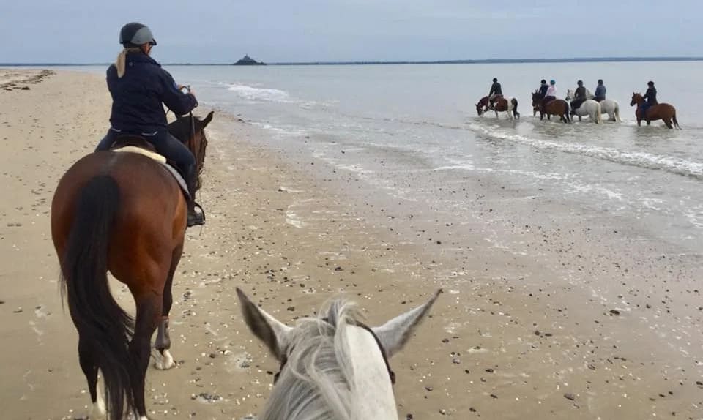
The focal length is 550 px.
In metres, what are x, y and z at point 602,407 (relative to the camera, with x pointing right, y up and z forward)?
(1.86, -1.47, 4.09)

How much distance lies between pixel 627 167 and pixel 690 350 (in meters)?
10.7

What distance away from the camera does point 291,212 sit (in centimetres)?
926

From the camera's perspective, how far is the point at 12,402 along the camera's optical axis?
12.9ft

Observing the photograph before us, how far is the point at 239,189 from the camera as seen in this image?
35.9ft

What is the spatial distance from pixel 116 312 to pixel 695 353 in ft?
15.5

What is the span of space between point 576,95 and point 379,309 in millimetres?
25681

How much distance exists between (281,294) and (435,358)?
76.1 inches

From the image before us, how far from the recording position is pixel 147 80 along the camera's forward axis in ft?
13.5

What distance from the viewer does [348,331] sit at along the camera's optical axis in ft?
5.41

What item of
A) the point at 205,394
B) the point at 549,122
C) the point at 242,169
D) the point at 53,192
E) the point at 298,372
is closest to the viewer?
the point at 298,372

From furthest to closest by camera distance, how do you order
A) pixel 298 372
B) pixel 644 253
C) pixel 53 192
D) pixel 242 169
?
pixel 242 169 > pixel 53 192 > pixel 644 253 > pixel 298 372

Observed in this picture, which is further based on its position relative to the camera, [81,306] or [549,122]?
[549,122]

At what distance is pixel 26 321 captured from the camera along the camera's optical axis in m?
5.02

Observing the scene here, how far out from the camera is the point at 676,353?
15.8 feet

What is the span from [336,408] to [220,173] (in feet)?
37.6

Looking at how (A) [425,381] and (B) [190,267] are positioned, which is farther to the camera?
(B) [190,267]

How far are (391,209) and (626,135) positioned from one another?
15.8 meters

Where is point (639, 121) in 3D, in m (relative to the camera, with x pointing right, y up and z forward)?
(12.84, 3.93, 24.48)

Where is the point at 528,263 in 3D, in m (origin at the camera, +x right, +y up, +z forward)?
(2.25, -0.68, 6.98)

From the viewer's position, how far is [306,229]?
828 cm

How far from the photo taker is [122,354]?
3.34 meters

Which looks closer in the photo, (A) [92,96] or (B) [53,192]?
(B) [53,192]
